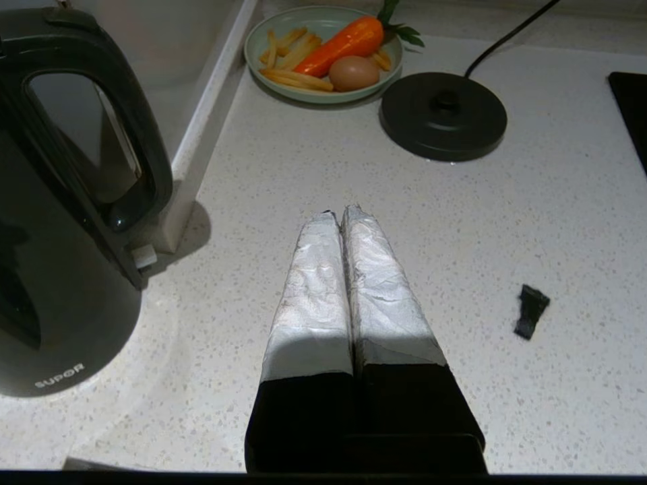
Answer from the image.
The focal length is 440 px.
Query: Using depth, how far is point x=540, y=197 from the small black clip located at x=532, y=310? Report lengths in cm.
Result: Measured point to point, point x=540, y=197 and the small black clip located at x=532, y=310 are 13.9 cm apart.
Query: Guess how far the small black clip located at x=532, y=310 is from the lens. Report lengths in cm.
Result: The distance between the lens and the small black clip located at x=532, y=310 is 38.4 cm.
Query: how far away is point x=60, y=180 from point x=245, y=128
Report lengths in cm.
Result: Straight-line distance, point x=245, y=128 to point x=60, y=180: 27.8 cm.
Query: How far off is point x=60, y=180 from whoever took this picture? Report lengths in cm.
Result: From the lens, point x=60, y=180 is about 24.3 cm away.
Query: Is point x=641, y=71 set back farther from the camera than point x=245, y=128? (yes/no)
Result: yes
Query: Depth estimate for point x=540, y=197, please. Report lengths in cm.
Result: The distance between the lens and point x=540, y=197 is 46.4 cm.
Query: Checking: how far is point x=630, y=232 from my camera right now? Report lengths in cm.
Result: Point x=630, y=232 lies at roughly 44.4 cm from the camera.
